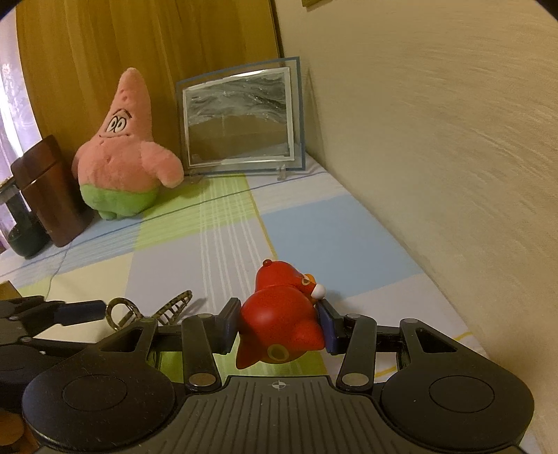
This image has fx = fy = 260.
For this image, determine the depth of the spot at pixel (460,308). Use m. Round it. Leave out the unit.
0.17
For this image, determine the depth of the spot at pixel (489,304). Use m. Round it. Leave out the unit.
0.14
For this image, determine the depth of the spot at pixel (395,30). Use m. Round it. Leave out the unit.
0.14
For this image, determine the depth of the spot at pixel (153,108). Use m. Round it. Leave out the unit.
0.39
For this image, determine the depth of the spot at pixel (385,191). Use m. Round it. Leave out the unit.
0.25
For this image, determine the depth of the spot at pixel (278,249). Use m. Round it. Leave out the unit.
0.27
